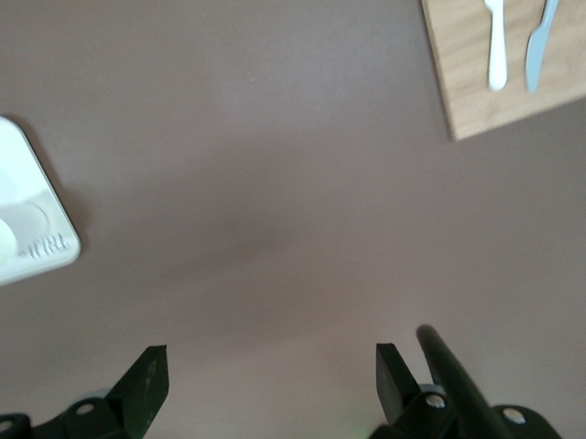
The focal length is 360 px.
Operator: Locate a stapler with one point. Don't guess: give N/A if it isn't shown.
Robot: N/A
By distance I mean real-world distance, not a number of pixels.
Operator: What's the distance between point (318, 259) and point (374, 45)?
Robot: about 0.312 m
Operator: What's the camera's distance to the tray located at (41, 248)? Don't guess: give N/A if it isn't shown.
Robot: about 0.523 m
